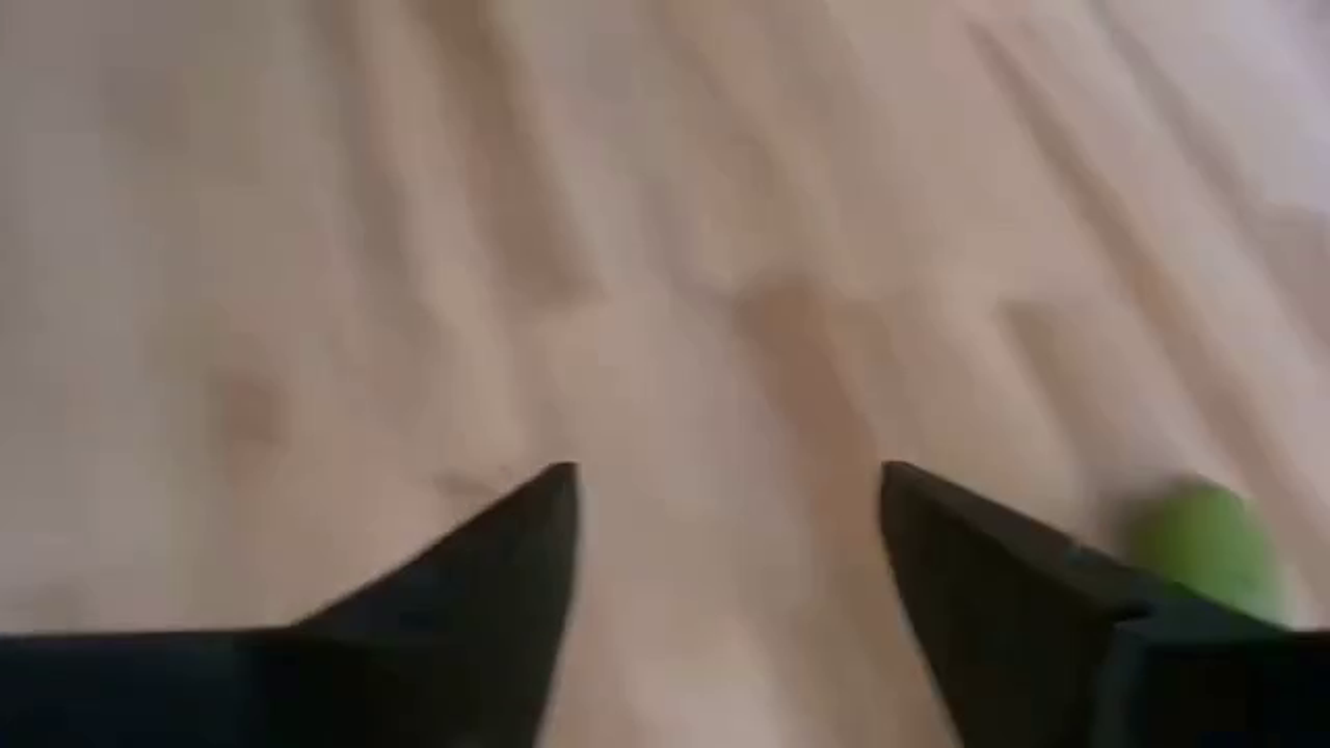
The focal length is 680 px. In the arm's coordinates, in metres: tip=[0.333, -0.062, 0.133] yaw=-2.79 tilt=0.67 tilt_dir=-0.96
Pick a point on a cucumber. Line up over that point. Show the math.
Cucumber: pixel (1206, 545)
Where the gripper would land: (785, 536)
Offset right in the picture ≈ 0.131 m
Offset up in the picture ≈ -0.004 m
Picture right, in the arm's axes = (cos(yaw), sin(yaw)) = (cos(-2.79), sin(-2.79)) = (-0.939, -0.344)
Picture up, in the arm's axes = (-sin(yaw), cos(yaw)) = (0.344, -0.939)
Move = offset right · picture right + offset up · picture up = 0.131 · (-0.939, -0.344) + (-0.004) · (0.344, -0.939) = (-0.124, -0.041) m
Goal = tip + move = (0.333, -0.062) + (-0.124, -0.041) = (0.209, -0.103) m
Length of the move = √((-0.124)² + (-0.041)²) = 0.131 m
Lined up before moving (within 0.02 m)? 0.131 ≥ 0.02, so no
